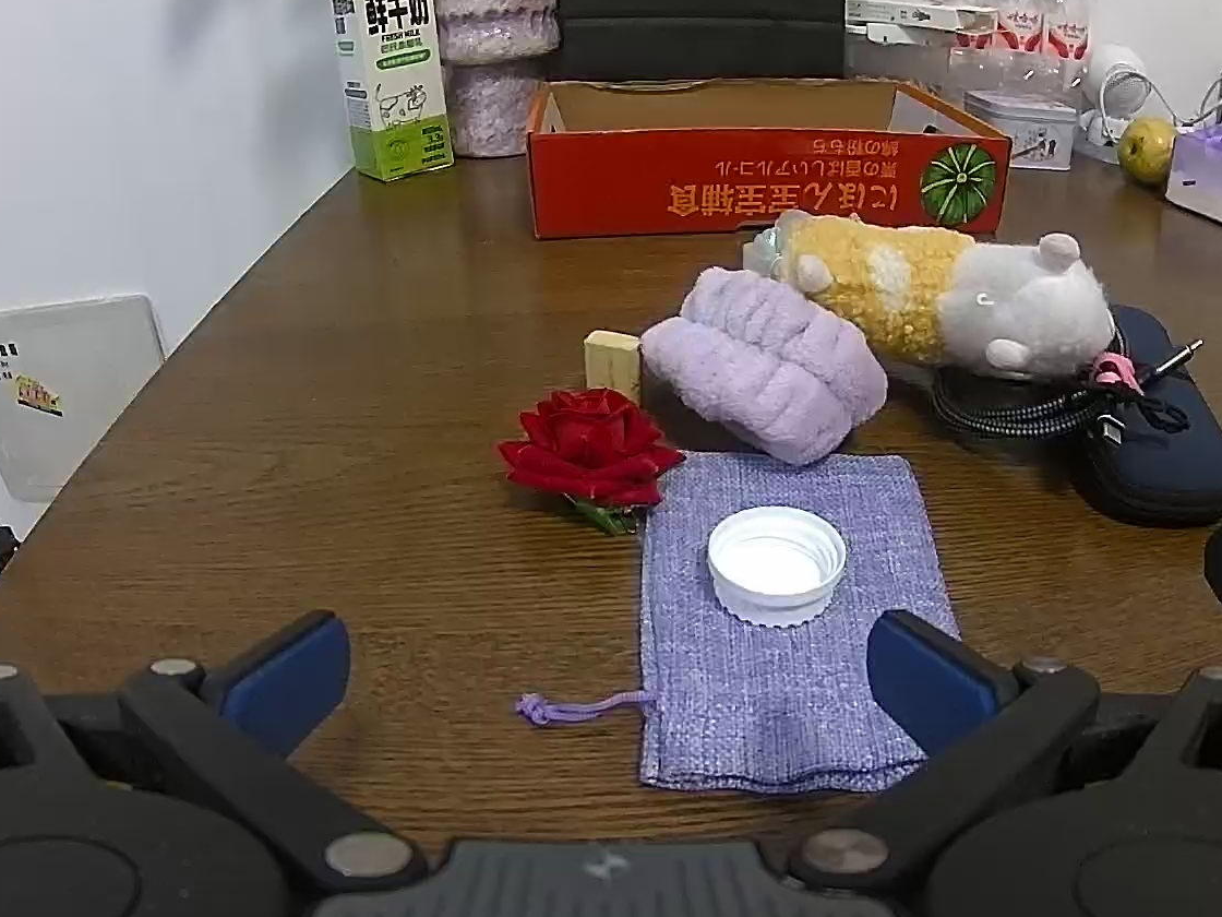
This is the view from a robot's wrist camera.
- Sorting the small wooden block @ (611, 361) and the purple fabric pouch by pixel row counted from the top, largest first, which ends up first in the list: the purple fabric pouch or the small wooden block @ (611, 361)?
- The purple fabric pouch
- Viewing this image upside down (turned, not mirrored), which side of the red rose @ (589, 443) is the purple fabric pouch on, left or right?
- Left
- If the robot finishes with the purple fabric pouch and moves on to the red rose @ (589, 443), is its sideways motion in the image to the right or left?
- Left
